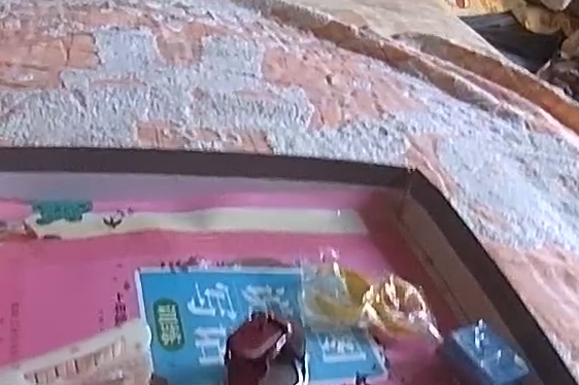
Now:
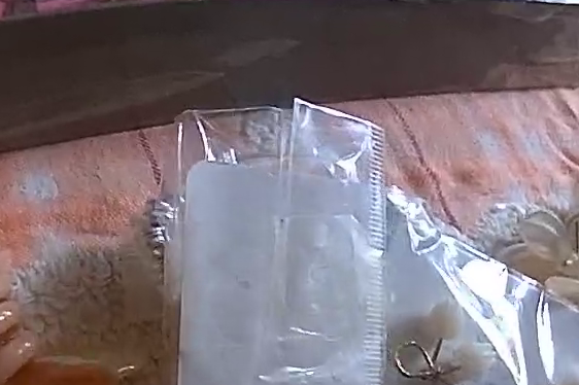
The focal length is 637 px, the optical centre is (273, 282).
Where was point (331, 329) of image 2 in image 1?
out of view
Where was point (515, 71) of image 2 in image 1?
out of view
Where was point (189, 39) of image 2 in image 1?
out of view
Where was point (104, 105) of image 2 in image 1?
out of view
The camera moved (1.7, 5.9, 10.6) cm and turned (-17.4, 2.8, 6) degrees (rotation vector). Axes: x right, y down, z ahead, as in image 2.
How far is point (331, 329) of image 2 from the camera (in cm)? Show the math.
In image 1: out of view, so can't triangulate
Estimated depth ≈ 10.8 cm
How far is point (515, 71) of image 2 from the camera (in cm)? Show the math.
In image 1: out of view, so can't triangulate
Estimated depth ≈ 19.6 cm
